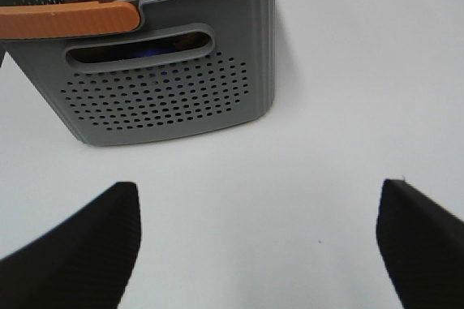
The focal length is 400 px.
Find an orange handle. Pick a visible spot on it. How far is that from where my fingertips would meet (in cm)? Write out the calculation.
Where the fingertips would meet: pixel (257, 209), depth ≈ 12.1 cm
Orange handle: pixel (69, 18), depth ≈ 28.9 cm
Forward = object depth - fingertip depth = 28.9 - 12.1 = 16.8 cm
Right of the fingertips ≈ -13.5 cm
Down from the fingertips ≈ -9.3 cm
Distance = √(forward² + right² + down²) = √(16.8² + (-13.5)² + (-9.3)²) = 23.5 cm
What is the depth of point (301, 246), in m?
0.361
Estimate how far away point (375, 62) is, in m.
0.507
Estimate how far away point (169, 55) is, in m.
0.343
